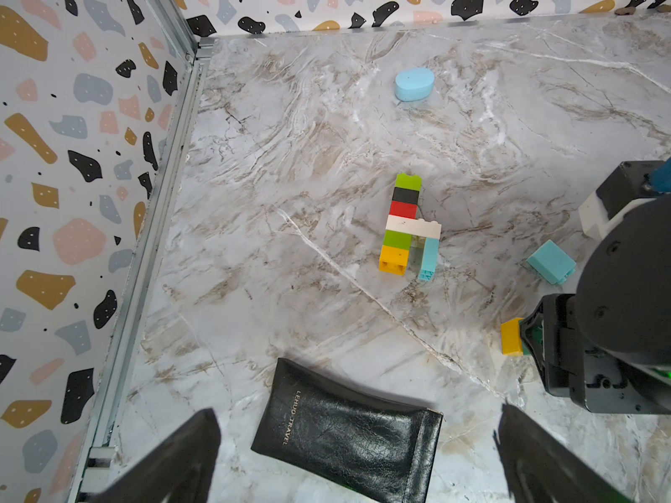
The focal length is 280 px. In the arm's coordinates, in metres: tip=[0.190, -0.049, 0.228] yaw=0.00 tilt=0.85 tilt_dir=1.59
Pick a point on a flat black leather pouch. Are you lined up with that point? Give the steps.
Flat black leather pouch: at (347, 444)
Where the gripper would land if lowered vertically: (361, 395)
Offset right in the picture: about -0.014 m
Offset up in the picture: about -0.041 m
Picture right, in the arm's axes = (cos(yaw), sin(yaw)) = (cos(0.00), sin(0.00)) = (1.000, 0.000)
Picture up, in the arm's axes = (-sin(yaw), cos(yaw)) = (0.000, 1.000)
Move = offset right * picture right + offset up * picture up = -0.014 * (1.000, 0.000) + (-0.041) * (0.000, 1.000) = (-0.014, -0.041) m
Goal = tip + move = (0.190, -0.049) + (-0.014, -0.041) = (0.176, -0.090) m
Distance to move = sqrt((-0.014)^2 + (-0.041)^2) = 0.043 m
Lined up (within 0.02 m)? 0.043 >= 0.02, so no
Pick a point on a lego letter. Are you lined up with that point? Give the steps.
Lego letter: at (407, 226)
Where the gripper would land if lowered vertically: (361, 395)
Offset right in the picture: about 0.055 m
Offset up in the picture: about 0.172 m
Picture right, in the arm's axes = (cos(yaw), sin(yaw)) = (cos(0.00), sin(0.00)) = (1.000, 0.000)
Picture up, in the arm's axes = (-sin(yaw), cos(yaw)) = (0.000, 1.000)
Move = offset right * picture right + offset up * picture up = 0.055 * (1.000, 0.000) + 0.172 * (0.000, 1.000) = (0.055, 0.172) m
Goal = tip + move = (0.190, -0.049) + (0.055, 0.172) = (0.245, 0.123) m
Distance to move = sqrt(0.055^2 + 0.172^2) = 0.181 m
Lined up (within 0.02 m)? 0.181 >= 0.02, so no
